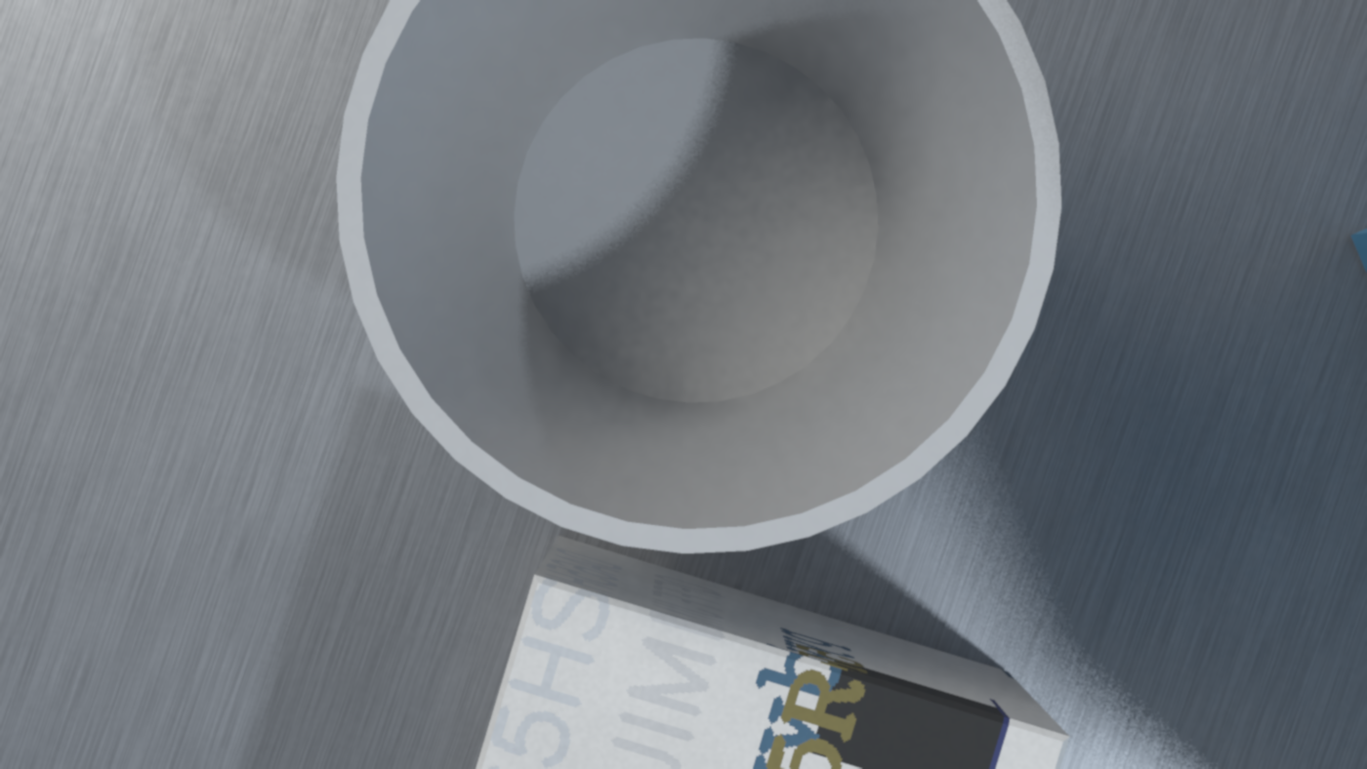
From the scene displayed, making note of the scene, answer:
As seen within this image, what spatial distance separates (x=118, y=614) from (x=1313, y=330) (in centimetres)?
19.2

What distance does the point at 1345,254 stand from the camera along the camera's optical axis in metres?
0.393

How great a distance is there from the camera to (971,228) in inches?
13.27

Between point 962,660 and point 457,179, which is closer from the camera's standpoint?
point 457,179

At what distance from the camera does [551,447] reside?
33.2 cm

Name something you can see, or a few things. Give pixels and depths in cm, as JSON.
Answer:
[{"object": "cup", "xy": [698, 248], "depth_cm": 38.9}]

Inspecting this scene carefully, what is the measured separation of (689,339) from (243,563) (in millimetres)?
78

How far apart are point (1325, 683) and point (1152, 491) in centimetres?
4.1

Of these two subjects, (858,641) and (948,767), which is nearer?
(948,767)

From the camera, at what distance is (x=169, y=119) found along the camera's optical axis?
1.289 ft

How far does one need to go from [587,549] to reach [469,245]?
0.053 metres

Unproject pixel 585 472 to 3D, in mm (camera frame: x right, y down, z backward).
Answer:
(-13, 11, -328)

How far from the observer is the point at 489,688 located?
39.5 centimetres

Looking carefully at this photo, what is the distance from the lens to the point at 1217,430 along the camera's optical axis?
1.292 feet

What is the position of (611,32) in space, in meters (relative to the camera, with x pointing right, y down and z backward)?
(-0.011, -0.052, -0.376)

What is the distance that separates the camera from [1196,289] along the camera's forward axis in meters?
0.393

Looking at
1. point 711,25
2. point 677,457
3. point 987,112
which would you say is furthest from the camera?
point 711,25

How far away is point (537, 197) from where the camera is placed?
1.277 feet
